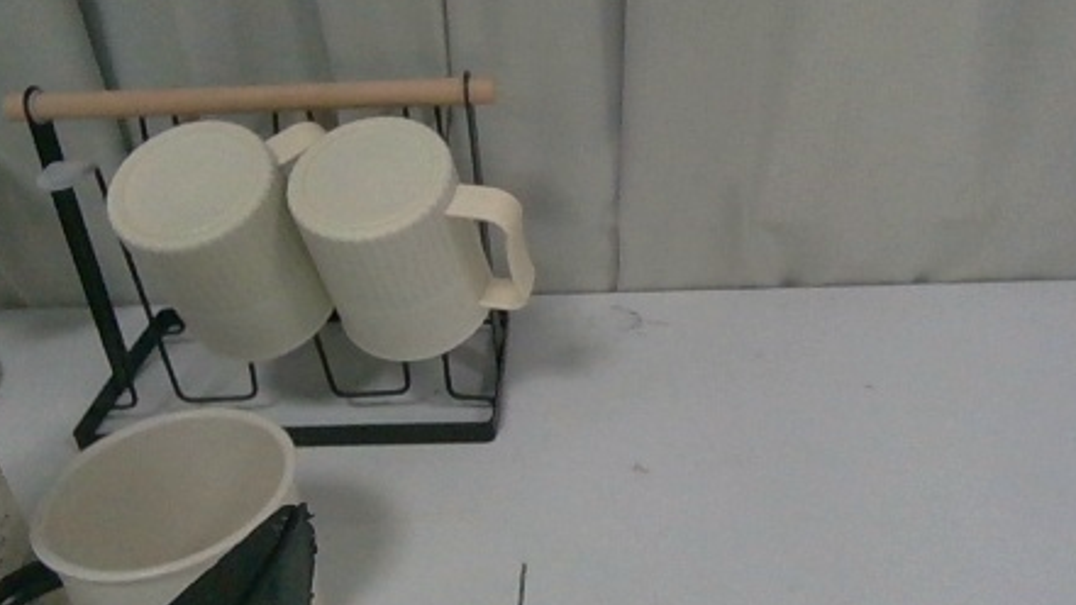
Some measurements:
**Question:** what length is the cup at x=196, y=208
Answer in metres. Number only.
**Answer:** 0.118

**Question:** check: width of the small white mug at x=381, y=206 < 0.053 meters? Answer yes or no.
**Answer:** no

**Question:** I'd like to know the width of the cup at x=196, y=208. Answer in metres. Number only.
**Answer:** 0.070

